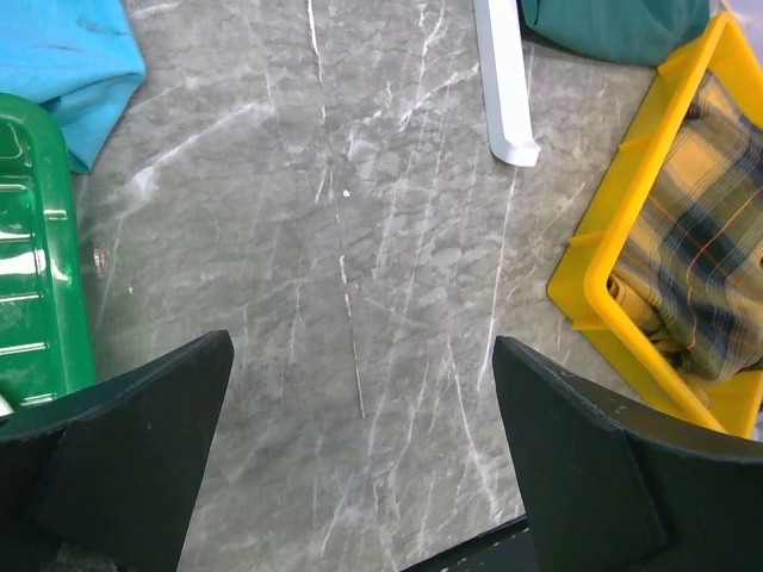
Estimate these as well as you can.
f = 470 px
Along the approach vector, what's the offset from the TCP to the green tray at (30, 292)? about 57 mm
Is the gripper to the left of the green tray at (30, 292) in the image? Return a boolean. false
